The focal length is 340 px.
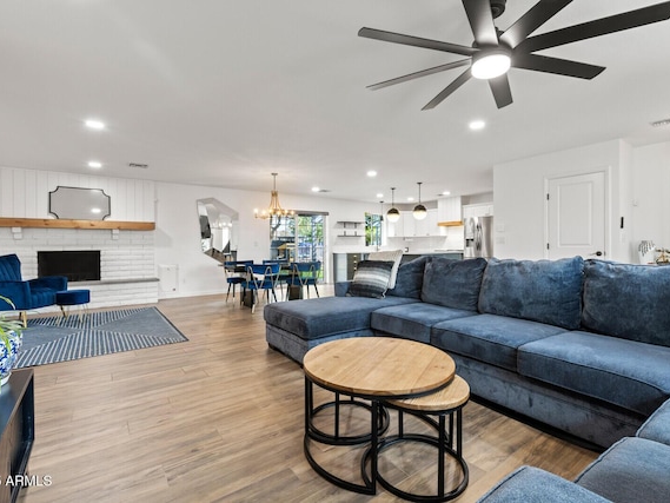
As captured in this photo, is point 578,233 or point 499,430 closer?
point 499,430

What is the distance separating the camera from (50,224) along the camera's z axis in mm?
6141

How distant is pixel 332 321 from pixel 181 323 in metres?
2.89

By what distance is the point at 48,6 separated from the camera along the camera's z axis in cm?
196

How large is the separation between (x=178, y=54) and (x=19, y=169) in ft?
18.2

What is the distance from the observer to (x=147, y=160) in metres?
5.44

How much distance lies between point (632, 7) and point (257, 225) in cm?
746

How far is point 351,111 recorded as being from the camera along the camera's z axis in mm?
3426

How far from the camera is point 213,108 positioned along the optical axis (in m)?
3.38

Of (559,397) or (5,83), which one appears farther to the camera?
(5,83)

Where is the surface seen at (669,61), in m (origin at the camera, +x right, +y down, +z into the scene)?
(2.50, -1.41, 2.47)

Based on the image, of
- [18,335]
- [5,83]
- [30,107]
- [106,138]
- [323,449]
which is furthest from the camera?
[106,138]

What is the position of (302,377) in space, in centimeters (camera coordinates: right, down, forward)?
(-27, 104, 284)

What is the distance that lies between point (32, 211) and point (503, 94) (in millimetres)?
7500

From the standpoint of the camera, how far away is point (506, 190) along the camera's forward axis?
5540mm

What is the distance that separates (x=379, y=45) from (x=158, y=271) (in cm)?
664

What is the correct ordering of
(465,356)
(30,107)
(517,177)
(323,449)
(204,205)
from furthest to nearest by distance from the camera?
1. (204,205)
2. (517,177)
3. (30,107)
4. (465,356)
5. (323,449)

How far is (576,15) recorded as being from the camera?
1984 millimetres

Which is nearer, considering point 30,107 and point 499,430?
point 499,430

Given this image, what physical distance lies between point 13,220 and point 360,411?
6682 millimetres

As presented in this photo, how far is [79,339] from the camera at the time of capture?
4094 millimetres

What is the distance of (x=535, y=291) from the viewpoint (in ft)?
8.35

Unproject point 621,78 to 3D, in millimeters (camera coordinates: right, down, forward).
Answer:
(2364, -1429, 2748)
